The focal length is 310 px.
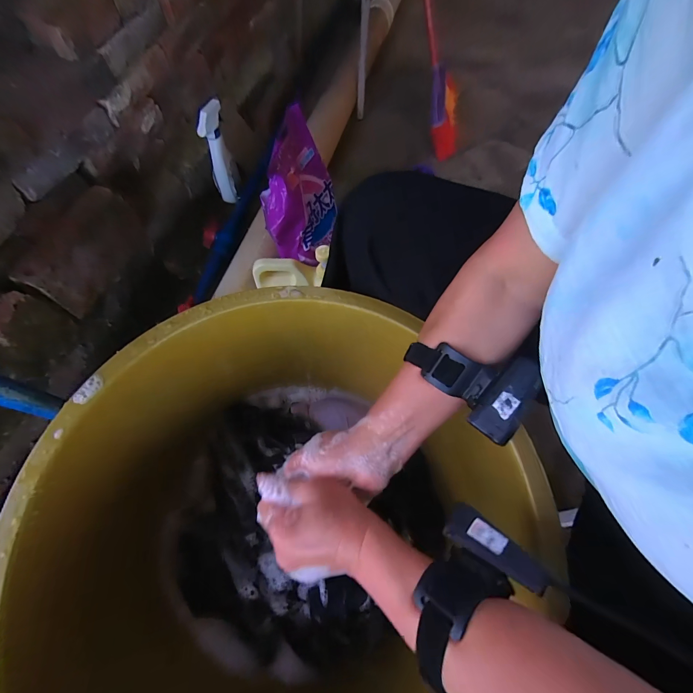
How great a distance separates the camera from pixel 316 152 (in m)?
0.661

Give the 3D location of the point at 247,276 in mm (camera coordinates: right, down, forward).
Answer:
(-214, -151, 677)

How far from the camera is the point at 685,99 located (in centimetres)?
12.3

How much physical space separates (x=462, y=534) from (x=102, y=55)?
934mm

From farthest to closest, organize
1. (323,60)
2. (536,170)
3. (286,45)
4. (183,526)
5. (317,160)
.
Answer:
(323,60) → (286,45) → (317,160) → (183,526) → (536,170)

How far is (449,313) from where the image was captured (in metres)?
0.269

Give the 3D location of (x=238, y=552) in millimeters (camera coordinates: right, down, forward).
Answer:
(-135, 259, 393)

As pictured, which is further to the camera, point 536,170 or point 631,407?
point 536,170

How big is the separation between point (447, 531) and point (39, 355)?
0.645 metres

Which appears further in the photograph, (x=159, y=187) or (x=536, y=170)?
(x=159, y=187)

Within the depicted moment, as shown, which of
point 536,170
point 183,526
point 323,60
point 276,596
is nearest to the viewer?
point 536,170

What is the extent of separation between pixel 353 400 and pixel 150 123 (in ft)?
2.385

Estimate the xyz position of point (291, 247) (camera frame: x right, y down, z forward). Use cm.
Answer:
(-11.3, -20.3, 63.9)

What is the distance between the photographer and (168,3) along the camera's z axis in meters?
0.686

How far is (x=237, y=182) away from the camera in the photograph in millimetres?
798

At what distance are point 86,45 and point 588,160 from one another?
814mm

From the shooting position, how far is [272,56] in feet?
3.395

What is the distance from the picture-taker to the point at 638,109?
5.55 inches

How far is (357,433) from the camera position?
29.0 centimetres

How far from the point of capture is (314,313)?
388 millimetres

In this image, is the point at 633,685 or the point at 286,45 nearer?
the point at 633,685

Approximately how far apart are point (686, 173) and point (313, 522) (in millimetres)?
297

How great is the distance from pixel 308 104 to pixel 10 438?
45.14 inches
